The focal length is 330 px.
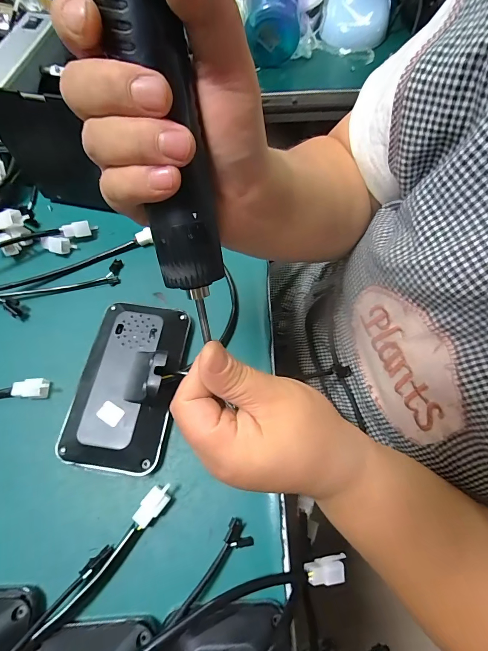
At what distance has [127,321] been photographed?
331 millimetres

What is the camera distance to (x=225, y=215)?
0.192m

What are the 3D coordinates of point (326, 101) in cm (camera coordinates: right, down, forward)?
(13.6, -36.8, 55.0)

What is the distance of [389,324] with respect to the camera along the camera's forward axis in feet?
0.859

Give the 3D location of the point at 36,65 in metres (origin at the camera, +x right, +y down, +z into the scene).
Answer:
(-0.211, -0.265, 0.341)

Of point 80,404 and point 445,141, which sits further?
point 80,404

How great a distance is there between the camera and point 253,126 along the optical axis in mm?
163

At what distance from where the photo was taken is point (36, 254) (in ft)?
1.330

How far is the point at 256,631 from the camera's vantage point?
0.768 ft

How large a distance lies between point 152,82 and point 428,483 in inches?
10.50

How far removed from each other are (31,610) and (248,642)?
0.161m

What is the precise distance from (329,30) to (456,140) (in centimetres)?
53.7

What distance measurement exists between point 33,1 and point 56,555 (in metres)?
0.752

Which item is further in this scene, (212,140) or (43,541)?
(43,541)

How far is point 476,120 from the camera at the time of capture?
0.647ft

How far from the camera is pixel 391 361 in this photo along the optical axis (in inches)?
10.46

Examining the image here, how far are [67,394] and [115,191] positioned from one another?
250mm

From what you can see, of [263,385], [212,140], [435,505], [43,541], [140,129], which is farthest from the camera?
[43,541]

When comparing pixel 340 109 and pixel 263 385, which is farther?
pixel 340 109

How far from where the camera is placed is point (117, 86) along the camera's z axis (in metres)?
0.129

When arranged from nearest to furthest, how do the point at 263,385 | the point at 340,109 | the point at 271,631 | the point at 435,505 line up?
the point at 263,385 < the point at 435,505 < the point at 271,631 < the point at 340,109

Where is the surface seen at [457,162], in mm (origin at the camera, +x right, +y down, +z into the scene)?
(123, -94, 193)

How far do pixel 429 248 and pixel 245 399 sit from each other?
150 mm
